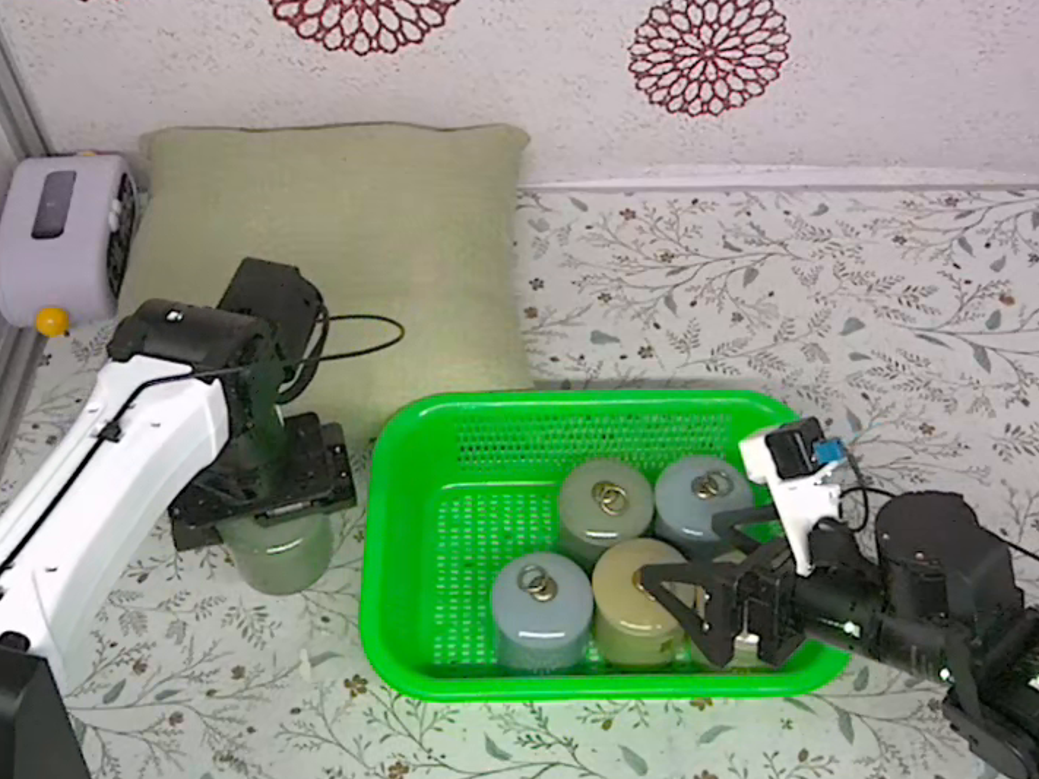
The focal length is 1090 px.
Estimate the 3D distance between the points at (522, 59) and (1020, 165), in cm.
60.4
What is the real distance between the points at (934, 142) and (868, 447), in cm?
41.4
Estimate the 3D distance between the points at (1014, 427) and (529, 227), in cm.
53.7
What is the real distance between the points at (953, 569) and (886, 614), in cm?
8.3
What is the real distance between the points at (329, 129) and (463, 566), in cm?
52.1
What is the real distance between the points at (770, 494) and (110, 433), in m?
0.397
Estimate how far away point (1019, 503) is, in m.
0.994
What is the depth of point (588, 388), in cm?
107.7
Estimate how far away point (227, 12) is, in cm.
110.2
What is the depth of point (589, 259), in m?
1.189
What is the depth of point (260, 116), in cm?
120.3
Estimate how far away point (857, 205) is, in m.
1.240
